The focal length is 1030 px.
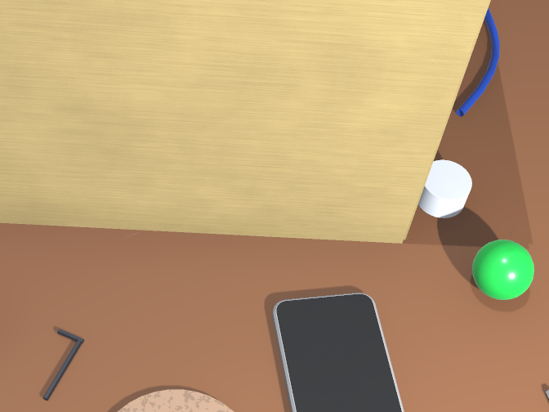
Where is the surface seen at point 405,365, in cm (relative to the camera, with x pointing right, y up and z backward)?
(8.8, -10.8, -69.6)

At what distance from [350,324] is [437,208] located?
0.406 feet

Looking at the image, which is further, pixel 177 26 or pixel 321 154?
pixel 321 154

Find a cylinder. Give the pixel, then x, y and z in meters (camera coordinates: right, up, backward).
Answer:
(445, 190), at (0.126, 0.012, -0.761)

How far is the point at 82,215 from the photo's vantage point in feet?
2.380

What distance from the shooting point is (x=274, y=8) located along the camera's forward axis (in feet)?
1.877

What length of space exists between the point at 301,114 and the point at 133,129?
0.107 m

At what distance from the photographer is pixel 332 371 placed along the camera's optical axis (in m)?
0.679

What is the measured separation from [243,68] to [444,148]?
0.260 meters

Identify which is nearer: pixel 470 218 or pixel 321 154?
pixel 321 154

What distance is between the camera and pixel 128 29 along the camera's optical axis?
0.583 m

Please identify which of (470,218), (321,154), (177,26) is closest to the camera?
(177,26)

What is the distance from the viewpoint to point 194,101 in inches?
24.89

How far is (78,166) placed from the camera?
681mm

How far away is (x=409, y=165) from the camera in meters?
0.684

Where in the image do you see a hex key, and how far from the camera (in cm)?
[66,362], 66.8 cm

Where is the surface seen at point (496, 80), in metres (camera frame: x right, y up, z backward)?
(0.186, 0.105, -0.868)

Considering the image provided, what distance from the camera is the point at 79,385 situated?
66.3 centimetres

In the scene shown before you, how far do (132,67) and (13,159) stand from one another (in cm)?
12.2

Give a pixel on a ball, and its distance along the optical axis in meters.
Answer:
(502, 269), 0.706 meters
